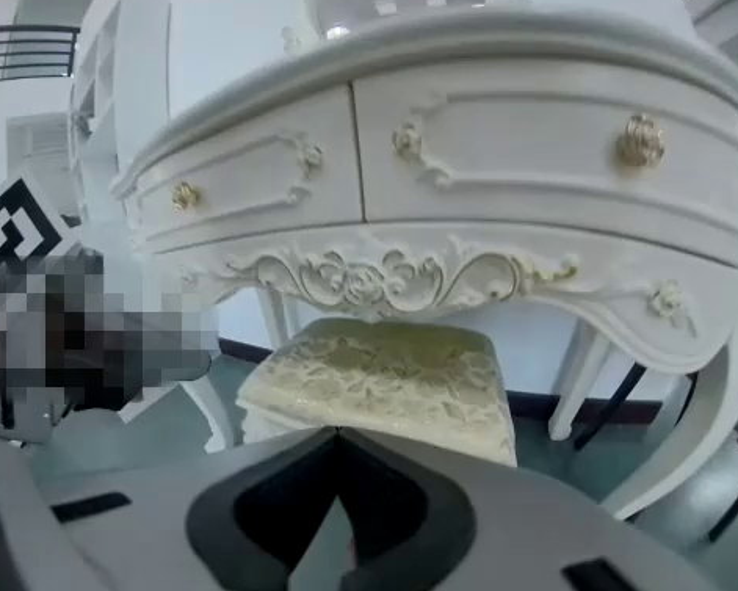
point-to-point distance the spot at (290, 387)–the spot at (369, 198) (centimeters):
24
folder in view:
NO
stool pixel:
(389, 372)
